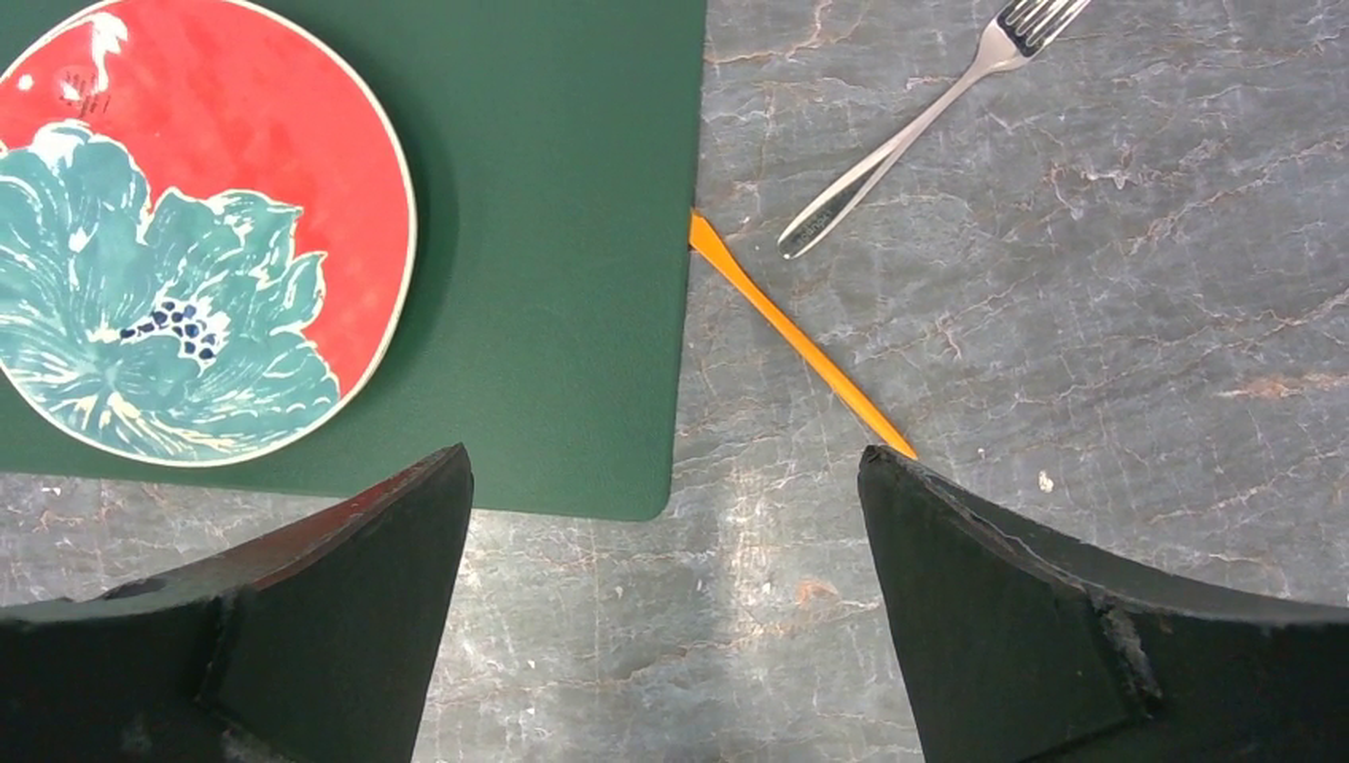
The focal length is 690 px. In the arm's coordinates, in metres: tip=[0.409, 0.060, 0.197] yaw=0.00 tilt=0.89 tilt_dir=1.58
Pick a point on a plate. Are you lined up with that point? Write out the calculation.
Plate: pixel (209, 218)
Going straight down, the gripper lands at: (676, 420)
Offset right in the image: about -0.224 m
Offset up in the image: about 0.098 m
Image right, in the arm's axes = (cos(yaw), sin(yaw)) = (cos(0.00), sin(0.00)) = (1.000, 0.000)
Image up, in the arm's axes = (-sin(yaw), cos(yaw)) = (0.000, 1.000)
Move = offset right * image right + offset up * image up = -0.224 * (1.000, 0.000) + 0.098 * (0.000, 1.000) = (-0.224, 0.098) m
Goal = tip + move = (0.409, 0.060) + (-0.224, 0.098) = (0.185, 0.158) m
Length of the move = sqrt((-0.224)^2 + 0.098^2) = 0.244 m
Lined up (within 0.02 m)? 0.244 >= 0.02, so no
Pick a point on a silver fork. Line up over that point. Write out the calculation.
Silver fork: pixel (999, 59)
Going straight down, the gripper lands at: (676, 420)
Offset right in the image: about 0.155 m
Offset up in the image: about 0.172 m
Image right, in the arm's axes = (cos(yaw), sin(yaw)) = (cos(0.00), sin(0.00)) = (1.000, 0.000)
Image up, in the arm's axes = (-sin(yaw), cos(yaw)) = (0.000, 1.000)
Move = offset right * image right + offset up * image up = 0.155 * (1.000, 0.000) + 0.172 * (0.000, 1.000) = (0.155, 0.172) m
Goal = tip + move = (0.409, 0.060) + (0.155, 0.172) = (0.564, 0.232) m
Length of the move = sqrt(0.155^2 + 0.172^2) = 0.232 m
Lined up already (within 0.02 m)? 0.232 >= 0.02, so no
